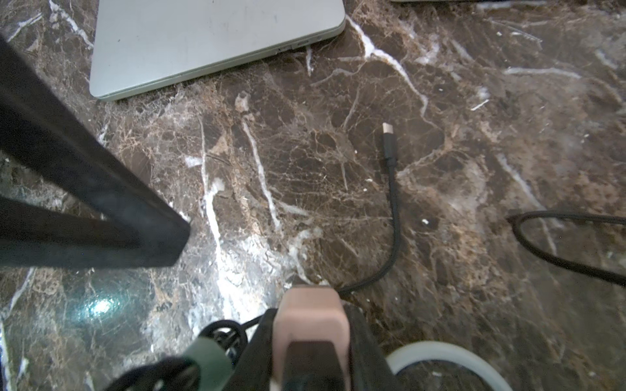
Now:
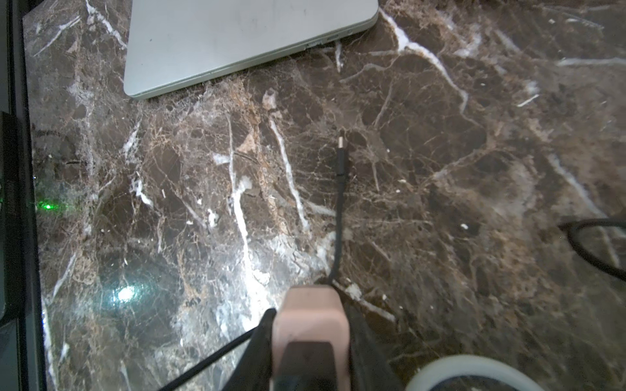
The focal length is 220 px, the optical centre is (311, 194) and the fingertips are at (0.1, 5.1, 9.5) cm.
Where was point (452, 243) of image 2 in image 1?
[414, 237]
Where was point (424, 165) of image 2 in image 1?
[389, 165]
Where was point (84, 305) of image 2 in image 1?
[46, 316]
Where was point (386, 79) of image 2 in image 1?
[353, 84]
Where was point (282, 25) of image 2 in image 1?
[254, 29]
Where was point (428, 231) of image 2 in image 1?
[393, 227]
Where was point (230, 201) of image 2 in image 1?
[202, 204]
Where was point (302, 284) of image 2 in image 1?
[275, 282]
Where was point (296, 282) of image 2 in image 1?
[268, 281]
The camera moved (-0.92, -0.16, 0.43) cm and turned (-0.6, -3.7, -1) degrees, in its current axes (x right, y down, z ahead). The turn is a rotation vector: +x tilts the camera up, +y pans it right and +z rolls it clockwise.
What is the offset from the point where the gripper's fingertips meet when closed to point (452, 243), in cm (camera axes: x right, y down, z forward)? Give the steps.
Same point in image 1: (414, 237)
Lens distortion: small
Corrected for the turn = (414, 237) rotated by (0.6, 3.7, 1) degrees = (431, 238)
Parallax in x = 431 - 452 = -21 px
Pixels from centre = 431 - 311 = 120 px
Depth = (focal length * move right - pixels from centre * move ahead) / parallax = (220 * (-0.92) - 120 * 0.43) / (-21) = (-202.4 - 51.6) / (-21) = -254 / (-21) = 12.1 cm
Right of the camera = (x - centre x) * depth / focal length = (452 - 311) * 12.1 / 220 = 7.8 cm
Down from the camera = (y - centre y) * depth / focal length = (243 - 194) * 12.1 / 220 = 2.7 cm
From the fingertips = (right, down, depth) - fingertips = (7.8, 2.7, 12.1) - (0.1, 5.1, 9.5) = (7.7, -2.4, 2.6) cm
Between the fingers? no
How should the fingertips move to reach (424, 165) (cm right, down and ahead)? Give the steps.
Same point in image 1: (389, 165)
Lens distortion: small
Corrected for the turn = (389, 165) rotated by (0.6, 3.7, 1) degrees = (406, 163)
Parallax in x = 406 - 424 = -18 px
Pixels from centre = 406 - 311 = 95 px
Depth = (focal length * move right - pixels from centre * move ahead) / parallax = (220 * (-0.92) - 95 * 0.43) / (-18) = (-202.4 - 40.85) / (-18) = -243.25 / (-18) = 13.5 cm
Right of the camera ~ 7.0 cm
Down from the camera ~ -1.6 cm
From the fingertips = (right, down, depth) - fingertips = (7.0, -1.6, 13.5) - (0.1, 5.1, 9.5) = (6.9, -6.7, 4.0) cm
Between the fingers? no
